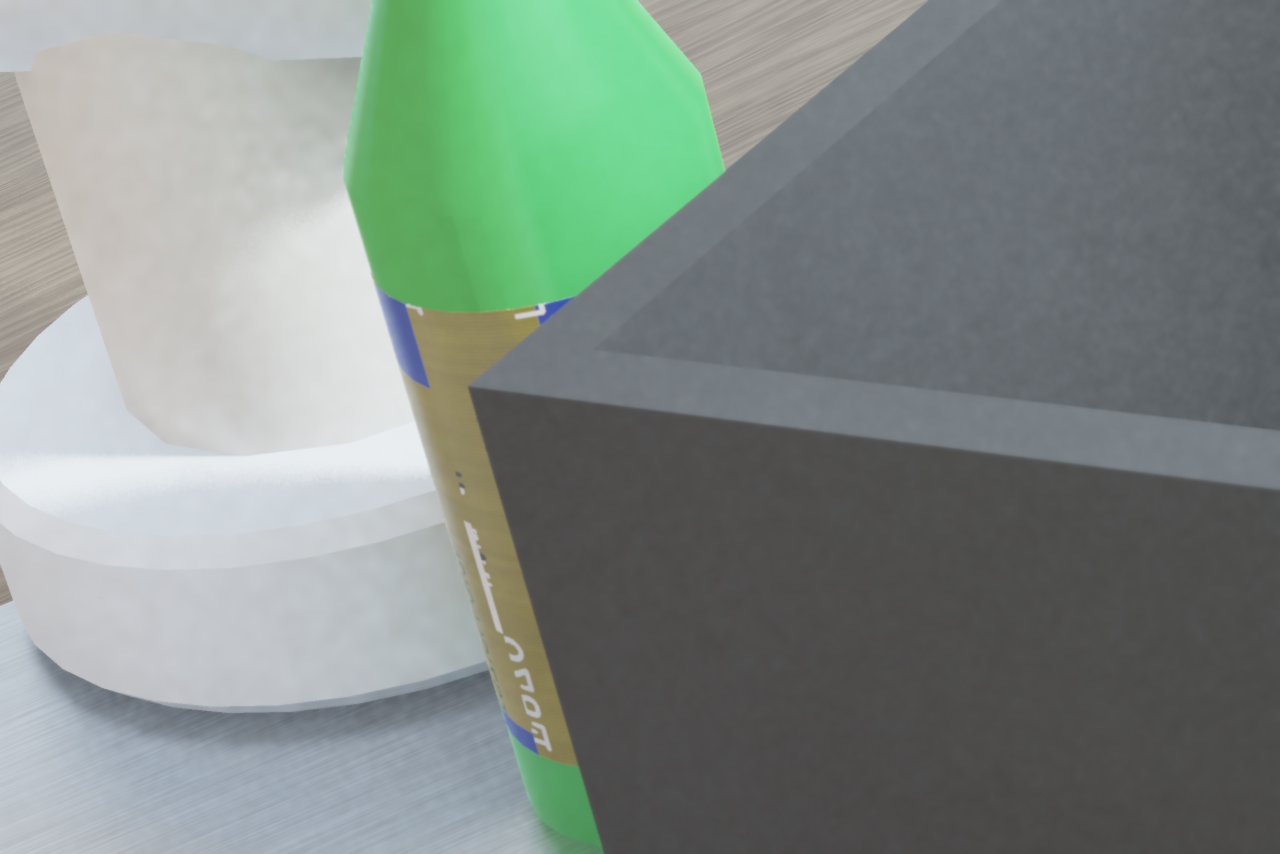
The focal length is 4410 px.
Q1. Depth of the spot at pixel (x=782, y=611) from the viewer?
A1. 54 centimetres

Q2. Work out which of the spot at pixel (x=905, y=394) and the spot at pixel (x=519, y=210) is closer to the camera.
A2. the spot at pixel (x=905, y=394)

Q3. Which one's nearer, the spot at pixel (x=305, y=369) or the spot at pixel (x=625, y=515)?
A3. the spot at pixel (x=625, y=515)

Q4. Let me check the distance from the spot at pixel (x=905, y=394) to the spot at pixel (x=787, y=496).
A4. 2 centimetres

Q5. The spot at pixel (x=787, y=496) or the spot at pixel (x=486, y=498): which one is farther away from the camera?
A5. the spot at pixel (x=486, y=498)

